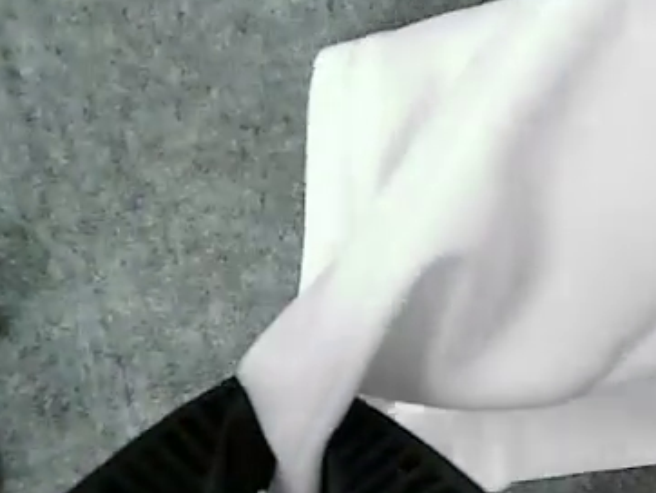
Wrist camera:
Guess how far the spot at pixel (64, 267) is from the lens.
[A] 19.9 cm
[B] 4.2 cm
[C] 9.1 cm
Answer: A
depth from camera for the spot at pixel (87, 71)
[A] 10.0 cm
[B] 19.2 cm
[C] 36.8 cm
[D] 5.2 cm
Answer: B
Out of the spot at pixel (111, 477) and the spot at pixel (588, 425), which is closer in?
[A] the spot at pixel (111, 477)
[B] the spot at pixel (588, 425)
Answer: A
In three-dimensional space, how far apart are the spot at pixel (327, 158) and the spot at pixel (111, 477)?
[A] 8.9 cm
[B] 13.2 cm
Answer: A
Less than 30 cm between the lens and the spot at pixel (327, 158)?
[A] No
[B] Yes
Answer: B
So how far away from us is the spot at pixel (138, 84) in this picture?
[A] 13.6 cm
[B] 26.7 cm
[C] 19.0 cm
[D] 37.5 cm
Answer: C
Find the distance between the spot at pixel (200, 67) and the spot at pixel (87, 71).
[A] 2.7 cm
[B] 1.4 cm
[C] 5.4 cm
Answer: A
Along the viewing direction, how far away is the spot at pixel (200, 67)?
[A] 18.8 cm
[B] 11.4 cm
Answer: A
